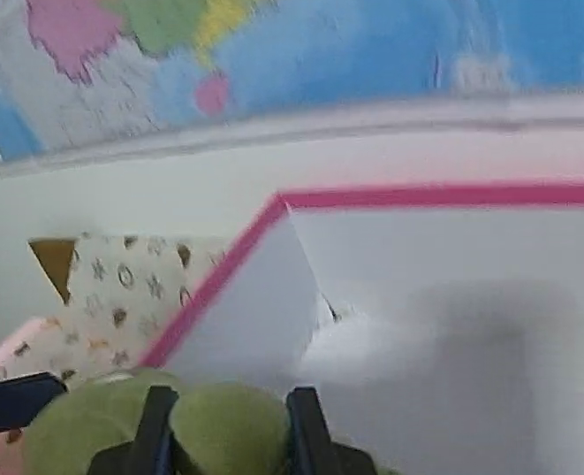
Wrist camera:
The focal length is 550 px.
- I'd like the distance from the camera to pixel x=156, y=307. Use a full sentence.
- The picture puts pixel x=156, y=307 at a depth of 469 mm.
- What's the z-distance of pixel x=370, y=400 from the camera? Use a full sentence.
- Seen from the camera, pixel x=370, y=400 lies at a depth of 312 mm.
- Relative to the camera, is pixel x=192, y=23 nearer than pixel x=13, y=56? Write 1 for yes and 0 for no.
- 1
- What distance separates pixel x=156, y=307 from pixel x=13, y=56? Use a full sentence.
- The distance from pixel x=156, y=307 to pixel x=13, y=56 is 282 mm.
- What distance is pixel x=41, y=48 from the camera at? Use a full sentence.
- Looking through the camera, pixel x=41, y=48 is about 430 mm away.
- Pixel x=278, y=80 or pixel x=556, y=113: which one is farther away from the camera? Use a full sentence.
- Checking pixel x=278, y=80 against pixel x=556, y=113, the farther from the camera turns out to be pixel x=278, y=80.
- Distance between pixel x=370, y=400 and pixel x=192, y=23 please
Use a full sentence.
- Pixel x=370, y=400 and pixel x=192, y=23 sit about 266 mm from each other.
